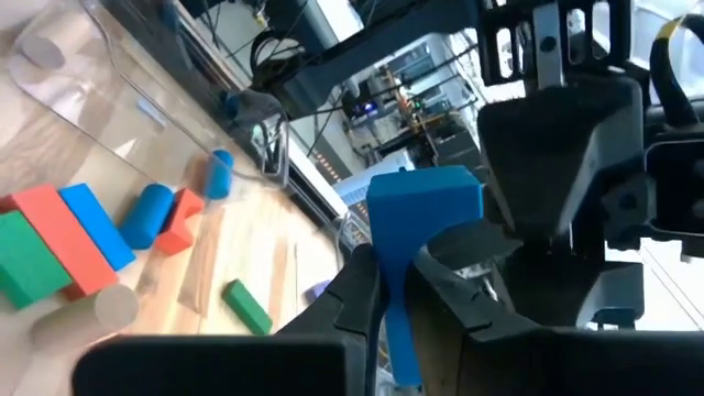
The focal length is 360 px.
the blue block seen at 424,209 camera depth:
92 millimeters
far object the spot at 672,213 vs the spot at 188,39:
the spot at 188,39
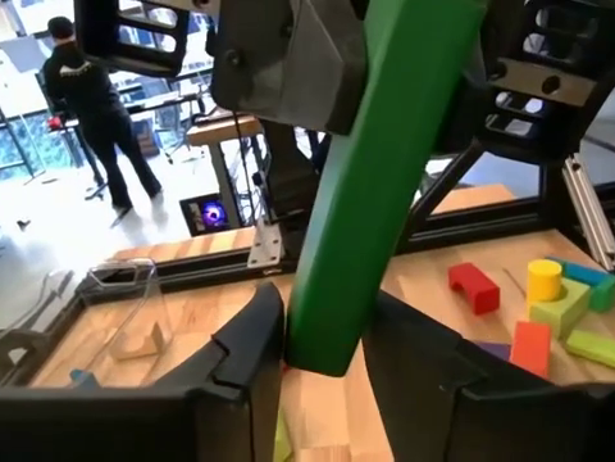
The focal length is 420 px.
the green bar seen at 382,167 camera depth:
73 millimeters
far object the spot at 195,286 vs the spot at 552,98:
the spot at 195,286
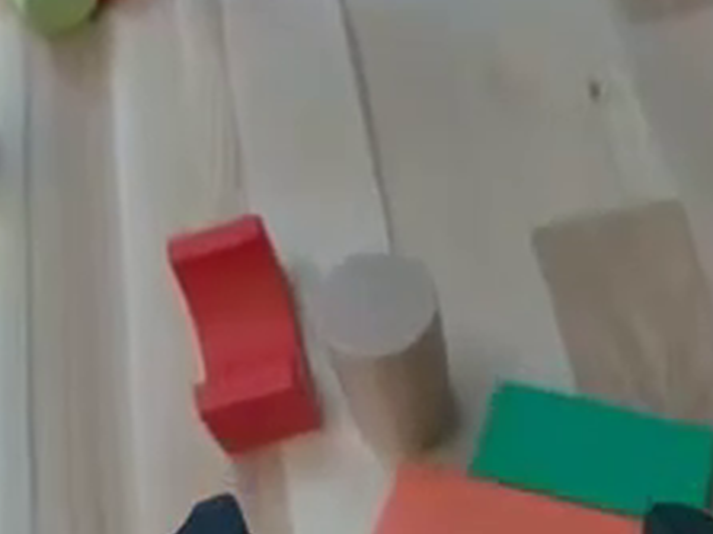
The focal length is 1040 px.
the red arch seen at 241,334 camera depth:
311 millimeters
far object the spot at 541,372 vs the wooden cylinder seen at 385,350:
the spot at 541,372
